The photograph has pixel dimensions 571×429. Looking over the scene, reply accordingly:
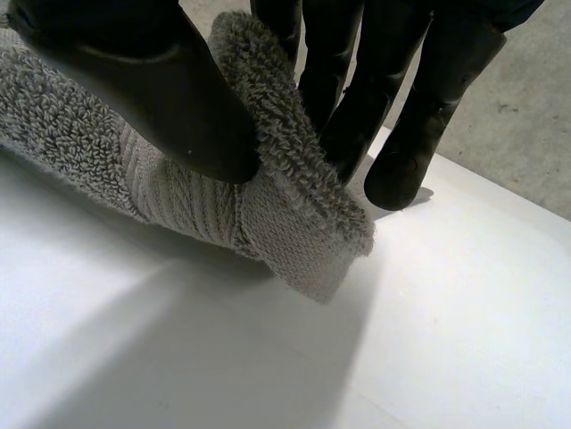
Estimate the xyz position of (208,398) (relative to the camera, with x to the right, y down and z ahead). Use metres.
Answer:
(-0.025, 0.063, 0.119)

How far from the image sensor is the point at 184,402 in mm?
115

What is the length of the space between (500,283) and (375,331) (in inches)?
5.61

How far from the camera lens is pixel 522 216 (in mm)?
451

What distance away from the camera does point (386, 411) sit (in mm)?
139

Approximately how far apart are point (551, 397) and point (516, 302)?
7.2 centimetres

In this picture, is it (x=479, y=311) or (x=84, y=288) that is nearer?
(x=84, y=288)

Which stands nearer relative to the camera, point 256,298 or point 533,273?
point 256,298

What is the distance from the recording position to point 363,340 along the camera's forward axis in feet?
0.536

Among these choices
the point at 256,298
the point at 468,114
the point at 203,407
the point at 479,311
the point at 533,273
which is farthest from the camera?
the point at 468,114

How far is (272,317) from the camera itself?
0.511ft

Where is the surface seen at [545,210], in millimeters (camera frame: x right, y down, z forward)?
(423, -2, 559)

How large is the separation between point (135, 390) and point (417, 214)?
268 millimetres

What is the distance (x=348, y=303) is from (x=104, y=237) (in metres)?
0.122

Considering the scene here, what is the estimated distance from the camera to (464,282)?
0.237 metres

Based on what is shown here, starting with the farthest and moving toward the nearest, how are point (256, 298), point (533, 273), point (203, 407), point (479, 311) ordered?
point (533, 273)
point (479, 311)
point (256, 298)
point (203, 407)

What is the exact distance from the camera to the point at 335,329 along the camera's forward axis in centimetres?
16.4

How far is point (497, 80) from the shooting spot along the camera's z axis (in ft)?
1.743

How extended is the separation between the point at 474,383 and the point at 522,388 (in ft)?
0.109

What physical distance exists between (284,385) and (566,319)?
9.35 inches

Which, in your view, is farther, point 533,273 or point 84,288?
point 533,273

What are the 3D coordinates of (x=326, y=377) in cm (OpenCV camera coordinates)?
(1.8, 6.7, 14.1)

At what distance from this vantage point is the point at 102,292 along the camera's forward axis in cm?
13.7
